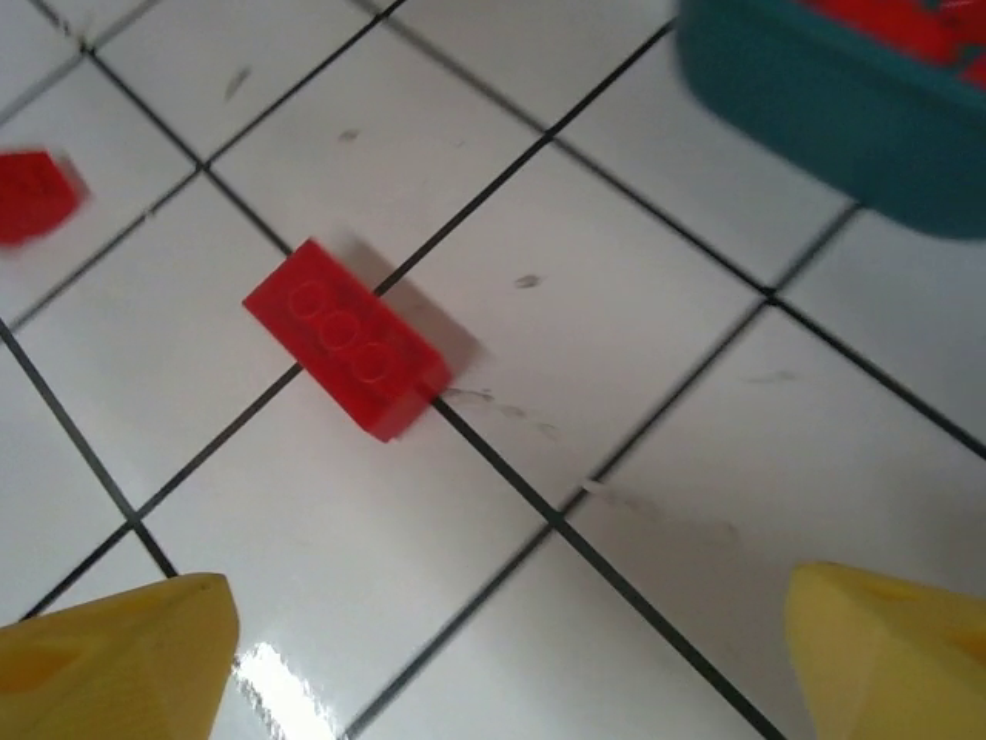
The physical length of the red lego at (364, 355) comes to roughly 6.6 centimeters.
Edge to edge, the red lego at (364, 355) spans 3.1 centimeters.
